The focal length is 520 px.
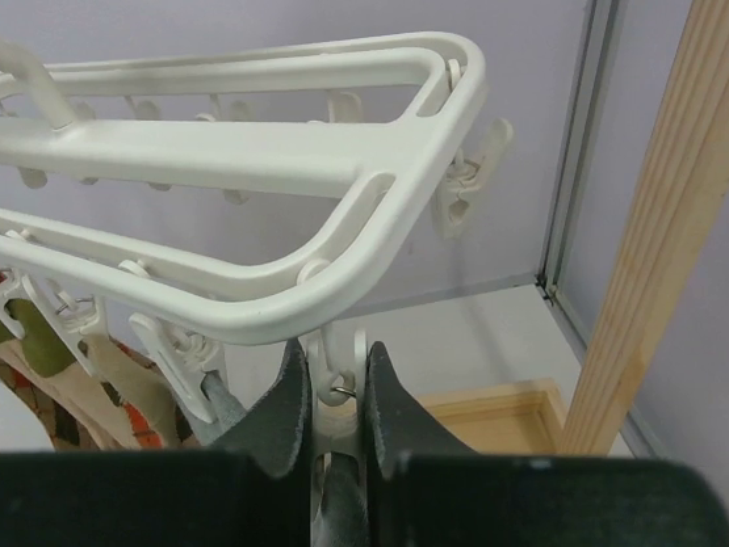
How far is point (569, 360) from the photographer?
2.216 feet

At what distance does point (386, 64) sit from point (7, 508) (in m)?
0.173

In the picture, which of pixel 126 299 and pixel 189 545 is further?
pixel 126 299

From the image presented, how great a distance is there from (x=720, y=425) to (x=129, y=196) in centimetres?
68.8

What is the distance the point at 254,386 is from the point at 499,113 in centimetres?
47.2

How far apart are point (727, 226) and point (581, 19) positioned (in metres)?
0.270

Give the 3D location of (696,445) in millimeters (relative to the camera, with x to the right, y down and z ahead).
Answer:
(357, 185, 555)

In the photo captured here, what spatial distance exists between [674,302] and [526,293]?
46.7 centimetres

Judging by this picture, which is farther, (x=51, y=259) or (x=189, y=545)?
(x=51, y=259)

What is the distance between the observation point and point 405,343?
72.6 cm

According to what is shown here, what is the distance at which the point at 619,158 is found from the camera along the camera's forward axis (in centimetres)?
59.9

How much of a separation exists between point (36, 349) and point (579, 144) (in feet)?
2.030

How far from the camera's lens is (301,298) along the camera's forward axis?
0.350 ft

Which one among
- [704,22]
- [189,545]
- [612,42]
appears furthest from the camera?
[612,42]

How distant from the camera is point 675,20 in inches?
18.89

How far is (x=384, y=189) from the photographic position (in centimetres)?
13.0

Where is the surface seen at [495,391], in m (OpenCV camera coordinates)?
(0.152, 0.137, 0.598)

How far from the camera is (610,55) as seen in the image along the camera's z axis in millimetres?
573

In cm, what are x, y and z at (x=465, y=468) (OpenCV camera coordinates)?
(0.7, 1.3, 3.4)

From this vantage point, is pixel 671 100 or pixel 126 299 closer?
pixel 126 299

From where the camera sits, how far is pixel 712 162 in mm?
244

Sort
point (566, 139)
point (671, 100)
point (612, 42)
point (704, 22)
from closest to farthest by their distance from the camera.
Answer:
point (704, 22) → point (671, 100) → point (612, 42) → point (566, 139)

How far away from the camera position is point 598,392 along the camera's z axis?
1.308ft
